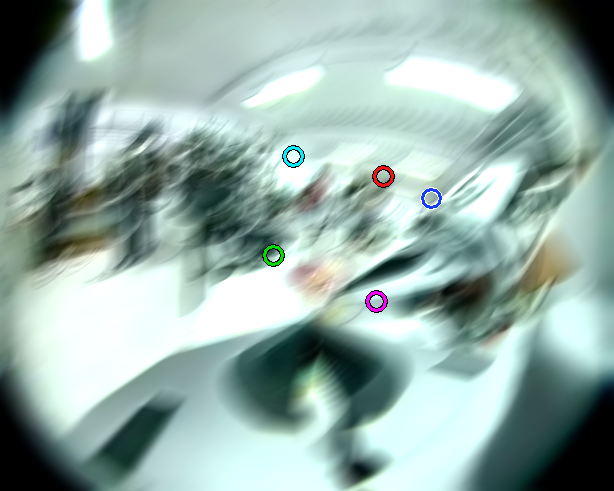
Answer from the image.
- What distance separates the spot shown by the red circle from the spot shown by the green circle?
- 4.89 meters
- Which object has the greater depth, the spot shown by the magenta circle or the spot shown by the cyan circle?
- the spot shown by the cyan circle
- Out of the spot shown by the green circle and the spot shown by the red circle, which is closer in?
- the spot shown by the green circle
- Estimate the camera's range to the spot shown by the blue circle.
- 4.02 meters
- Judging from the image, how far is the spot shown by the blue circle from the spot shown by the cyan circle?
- 5.06 meters
